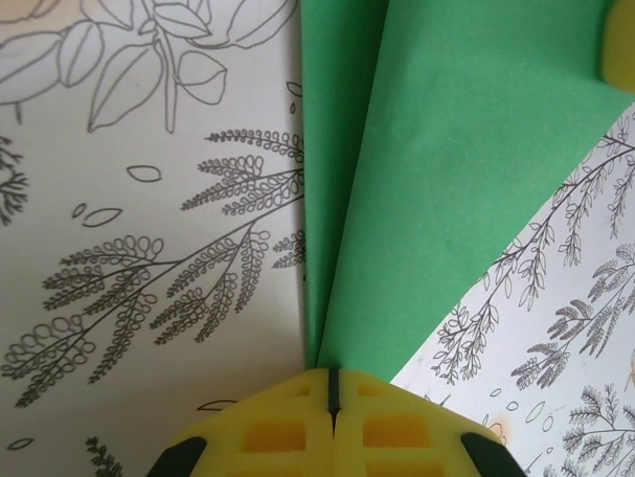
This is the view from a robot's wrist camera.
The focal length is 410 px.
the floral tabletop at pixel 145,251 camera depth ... 3 in
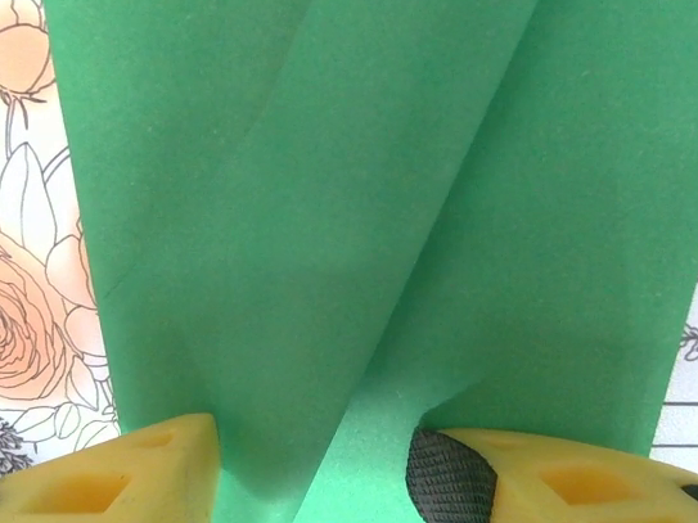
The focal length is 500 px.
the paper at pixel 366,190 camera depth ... 3 in
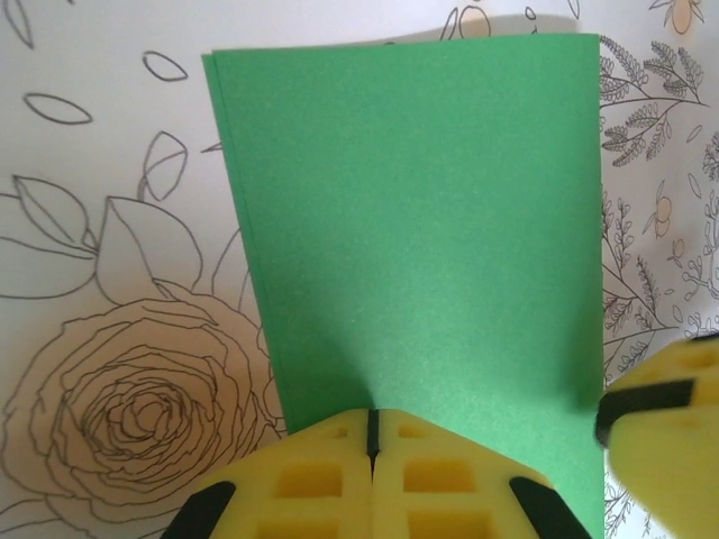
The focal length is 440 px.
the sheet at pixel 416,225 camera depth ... 4 in
